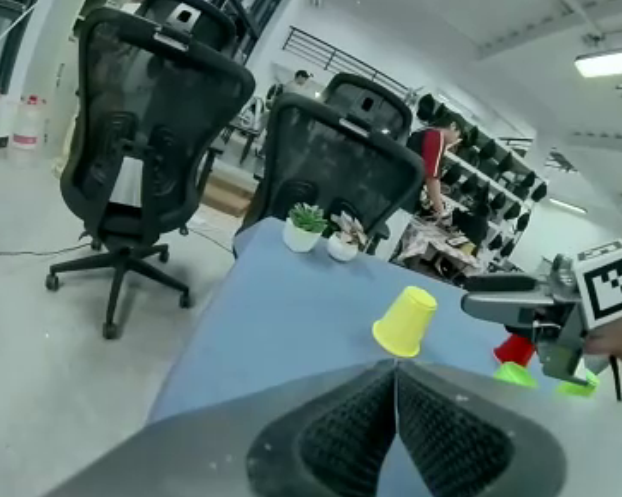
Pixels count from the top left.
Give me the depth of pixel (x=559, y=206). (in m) approximately 3.34 m
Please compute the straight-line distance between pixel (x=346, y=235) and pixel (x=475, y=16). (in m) approximately 3.00 m
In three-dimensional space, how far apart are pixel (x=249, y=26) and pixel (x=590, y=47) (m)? approximately 6.07 m
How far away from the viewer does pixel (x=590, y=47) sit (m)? approximately 0.94 m
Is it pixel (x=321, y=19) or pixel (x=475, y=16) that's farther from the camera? pixel (x=321, y=19)
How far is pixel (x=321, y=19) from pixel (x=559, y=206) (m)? approximately 6.71 m
